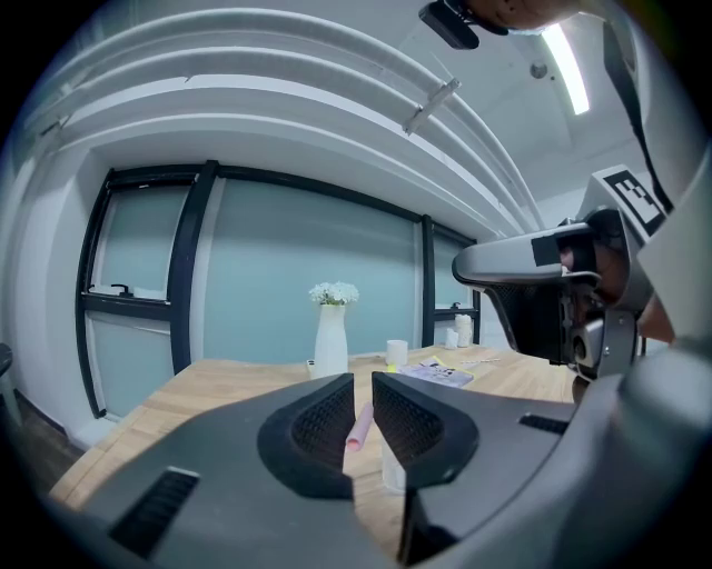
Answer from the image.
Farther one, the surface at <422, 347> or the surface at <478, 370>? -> surface at <422, 347>
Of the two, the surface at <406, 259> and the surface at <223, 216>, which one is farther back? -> surface at <406, 259>
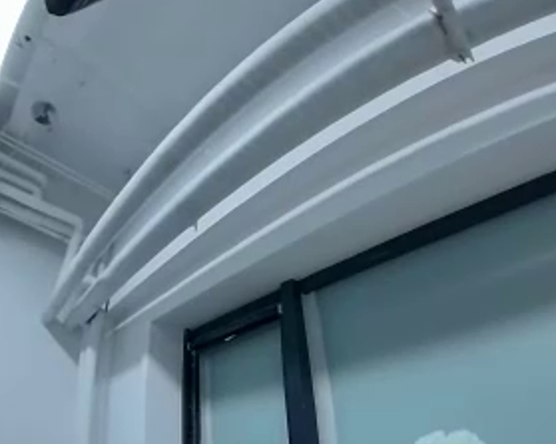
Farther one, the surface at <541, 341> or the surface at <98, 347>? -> surface at <98, 347>
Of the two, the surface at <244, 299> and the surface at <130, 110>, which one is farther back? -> surface at <130, 110>
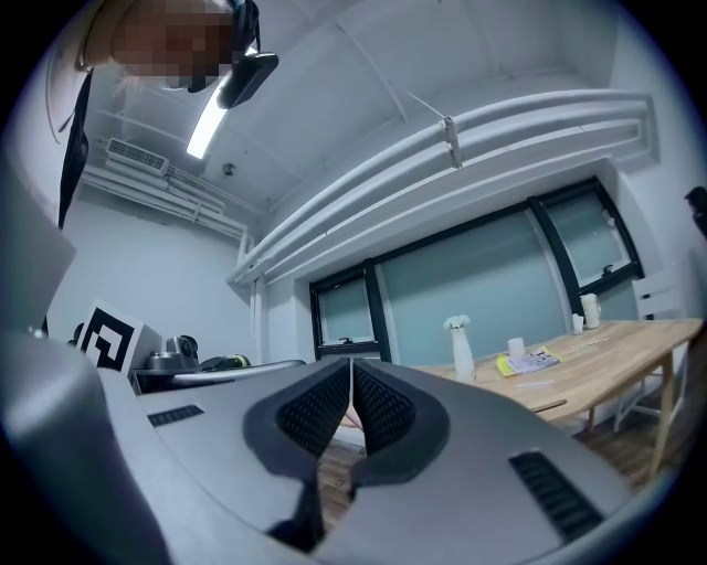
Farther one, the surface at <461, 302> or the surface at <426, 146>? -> surface at <461, 302>
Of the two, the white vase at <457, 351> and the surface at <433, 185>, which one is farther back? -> surface at <433, 185>
